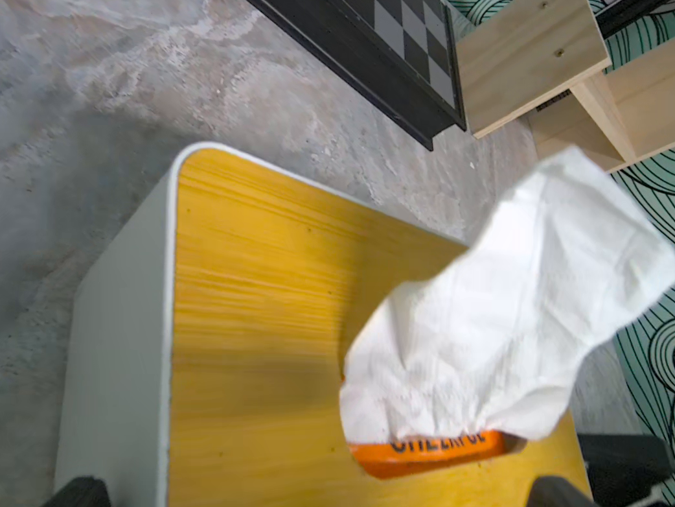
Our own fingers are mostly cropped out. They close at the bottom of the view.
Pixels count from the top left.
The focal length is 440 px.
[INFO] the tissue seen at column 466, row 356 lateral offset from the jaws: 1.6 in right
[INFO] the tissue z-depth: 4.8 in
